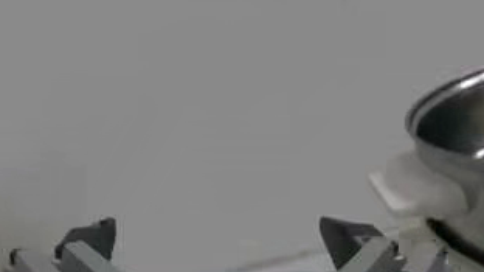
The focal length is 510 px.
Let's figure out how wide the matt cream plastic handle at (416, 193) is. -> 42 millimetres, roughly.
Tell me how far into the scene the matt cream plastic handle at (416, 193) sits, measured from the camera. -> Somewhere near 338 millimetres.
